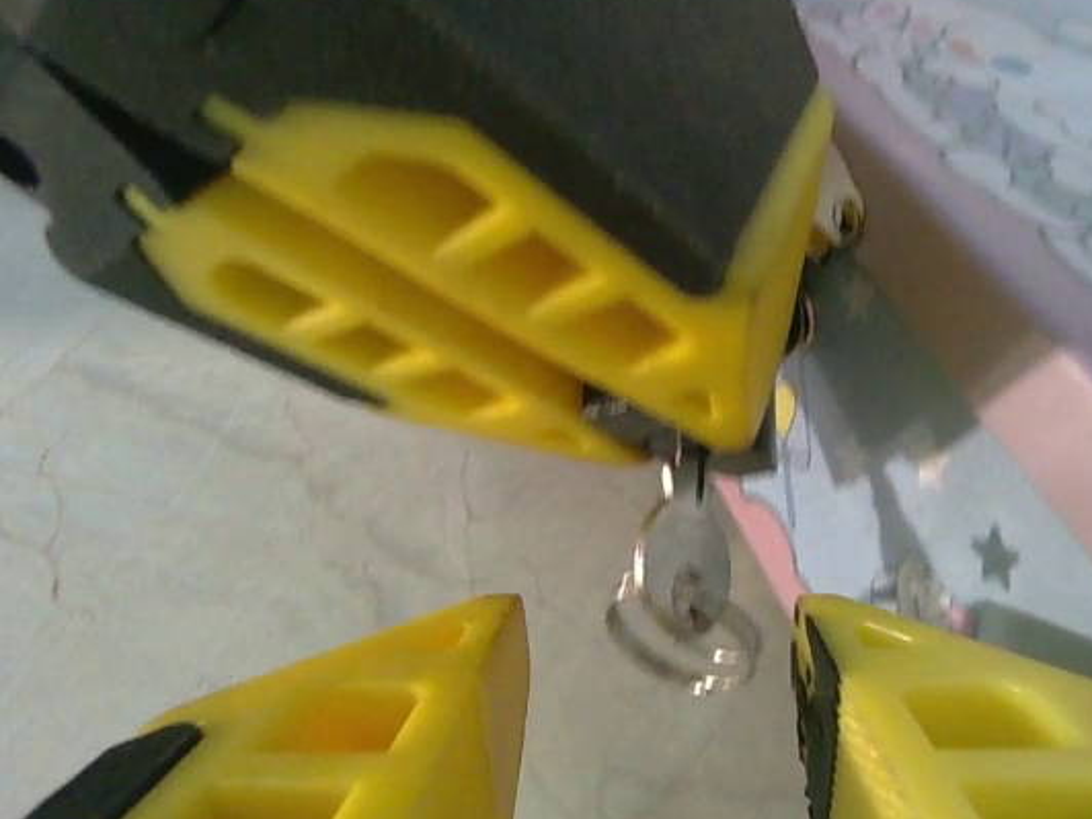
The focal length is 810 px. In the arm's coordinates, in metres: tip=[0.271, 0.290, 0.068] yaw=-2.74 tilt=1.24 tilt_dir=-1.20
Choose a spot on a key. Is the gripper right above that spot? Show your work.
Key: pixel (684, 561)
Spot straight below the gripper: (657, 650)
Offset right in the picture ~ 0.003 m
Offset up in the picture ~ 0.010 m
Picture right, in the arm's axes = (cos(yaw), sin(yaw)) = (cos(-2.74), sin(-2.74)) = (-0.920, -0.391)
Picture up, in the arm's axes = (-sin(yaw), cos(yaw)) = (0.391, -0.920)
Move = offset right * picture right + offset up * picture up = 0.003 * (-0.920, -0.391) + 0.010 * (0.391, -0.920) = (0.001, -0.010) m
Goal = tip + move = (0.271, 0.290) + (0.001, -0.010) = (0.272, 0.280) m
Length of the move = sqrt(0.001**2 + (-0.010)**2) = 0.010 m
Lined up (within 0.02 m)? 0.010 < 0.02, so yes
